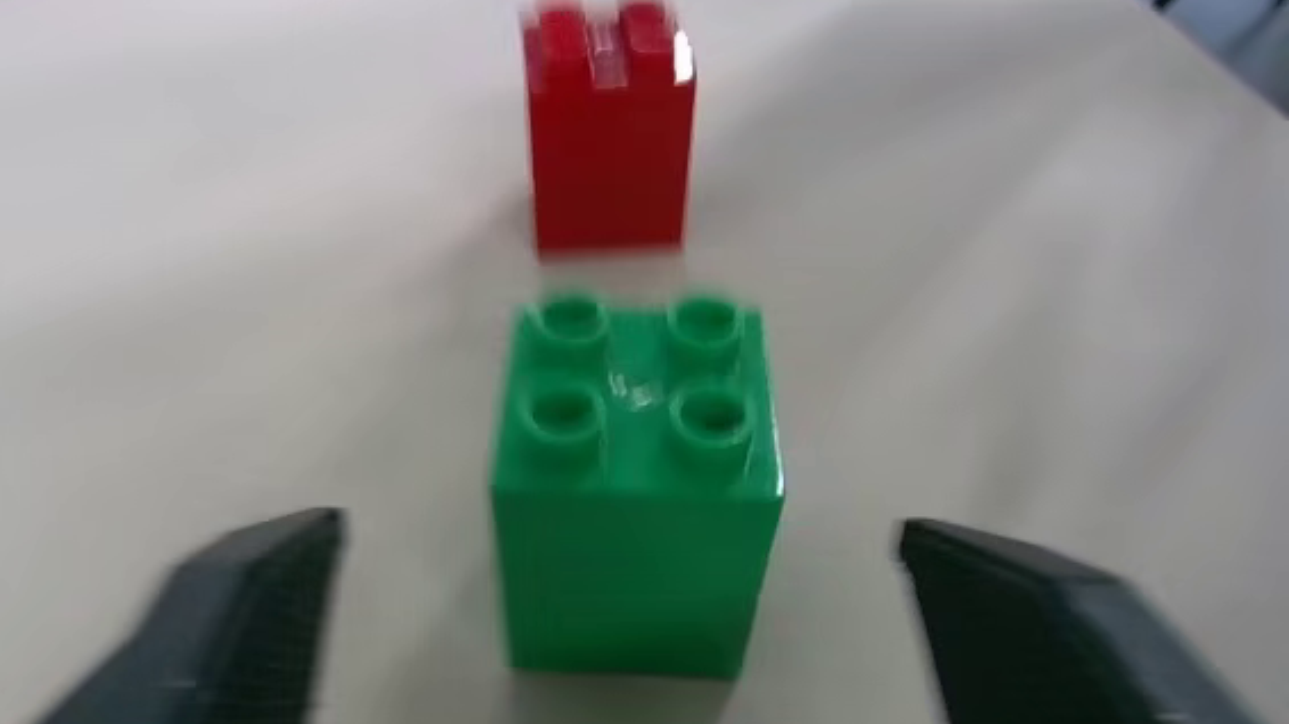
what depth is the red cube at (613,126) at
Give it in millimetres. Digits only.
170
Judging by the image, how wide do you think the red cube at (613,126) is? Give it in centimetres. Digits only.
3.1
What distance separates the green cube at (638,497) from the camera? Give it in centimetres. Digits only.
9.5
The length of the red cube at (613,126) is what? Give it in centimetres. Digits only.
4.7
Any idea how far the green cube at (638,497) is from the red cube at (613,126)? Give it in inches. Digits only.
4.1
